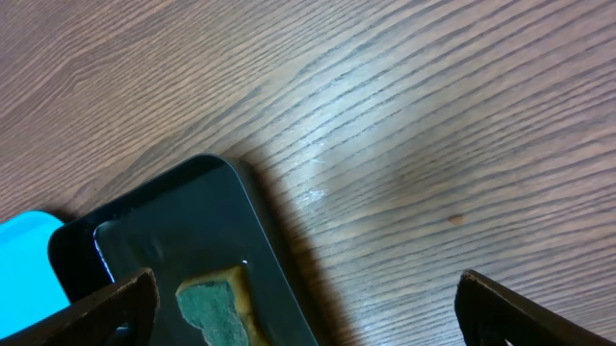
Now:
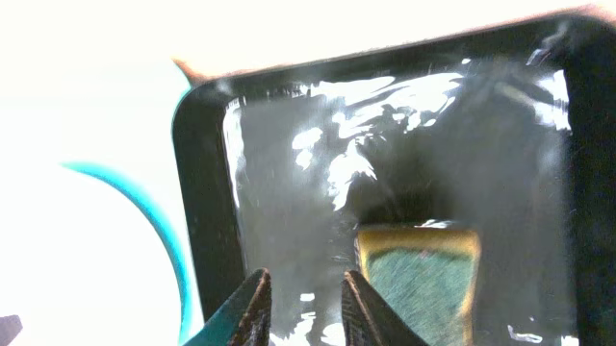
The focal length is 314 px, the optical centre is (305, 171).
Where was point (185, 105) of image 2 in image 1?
[53, 243]
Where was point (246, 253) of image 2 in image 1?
hidden
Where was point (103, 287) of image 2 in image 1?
out of view
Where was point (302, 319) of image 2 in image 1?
out of view
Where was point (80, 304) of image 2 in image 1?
out of view
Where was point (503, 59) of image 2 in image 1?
[215, 164]
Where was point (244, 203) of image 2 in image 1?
hidden
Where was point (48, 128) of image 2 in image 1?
out of view
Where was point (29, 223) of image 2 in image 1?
out of view
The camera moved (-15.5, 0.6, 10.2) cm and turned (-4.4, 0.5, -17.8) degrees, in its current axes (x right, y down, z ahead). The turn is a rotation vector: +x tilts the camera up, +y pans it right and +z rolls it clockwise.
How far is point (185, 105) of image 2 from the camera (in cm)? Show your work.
Same point in image 1: (53, 243)
Lens distortion: small
Corrected for the turn = (53, 243) rotated by (4.4, -0.5, 17.8) degrees = (43, 138)
Shift in x = 43 - 185 = -142 px
Pixels from centre = 43 - 305 = -262 px
Depth = (focal length * move right - pixels from centre * move ahead) / shift = (314 * (-15.5) - (-262) * 10.2) / (-142) = (-4867 - (-2672.4)) / (-142) = -2194.6 / (-142) = 15.5 cm
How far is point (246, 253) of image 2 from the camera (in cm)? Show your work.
Same point in image 1: hidden, so can't triangulate
Estimated depth ~ 19.2 cm
